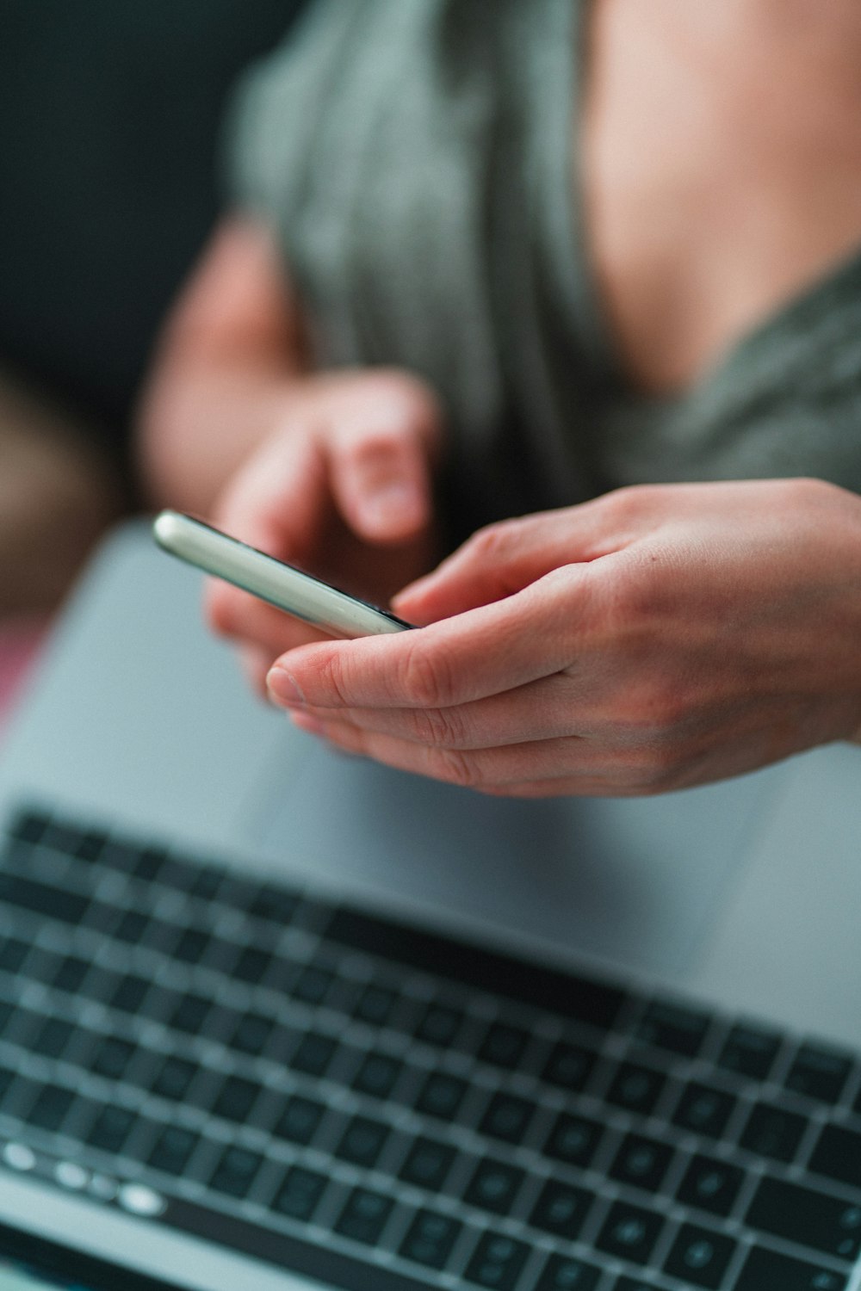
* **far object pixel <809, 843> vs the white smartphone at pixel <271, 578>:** Pixel <809, 843>.
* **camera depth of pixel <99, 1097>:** 588 mm.
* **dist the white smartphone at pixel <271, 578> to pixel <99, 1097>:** 212 mm.
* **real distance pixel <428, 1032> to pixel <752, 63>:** 359 mm.
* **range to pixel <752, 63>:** 666 mm.
